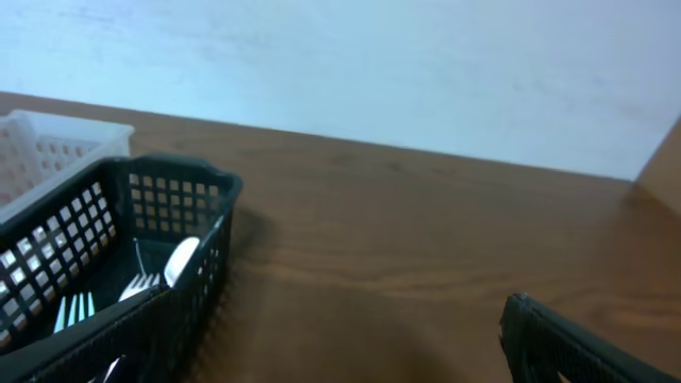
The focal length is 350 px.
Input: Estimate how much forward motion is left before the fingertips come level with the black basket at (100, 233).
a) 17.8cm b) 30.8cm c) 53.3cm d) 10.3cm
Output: a
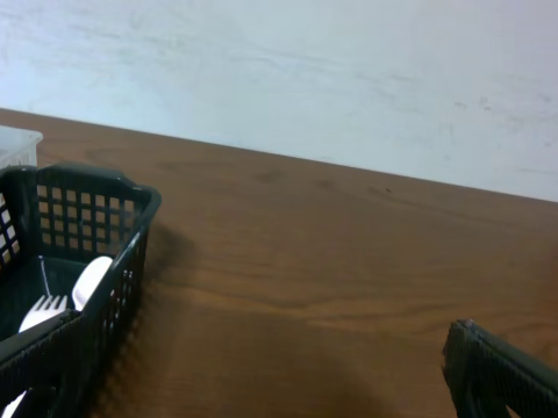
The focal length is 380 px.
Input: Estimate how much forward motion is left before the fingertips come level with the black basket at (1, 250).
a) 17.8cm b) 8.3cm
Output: a
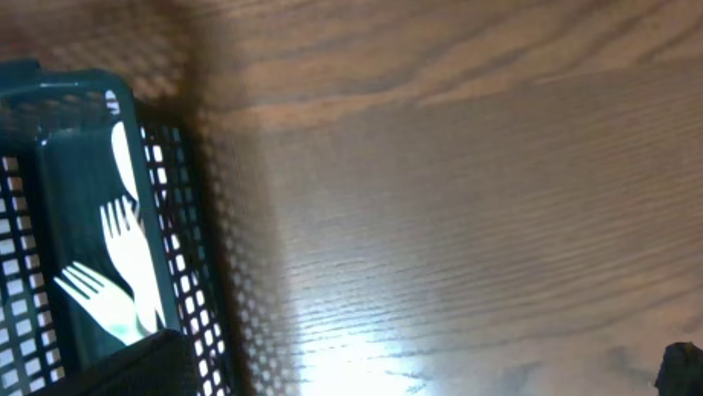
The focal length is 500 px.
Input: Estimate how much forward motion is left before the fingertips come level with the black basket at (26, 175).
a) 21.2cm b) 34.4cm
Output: a
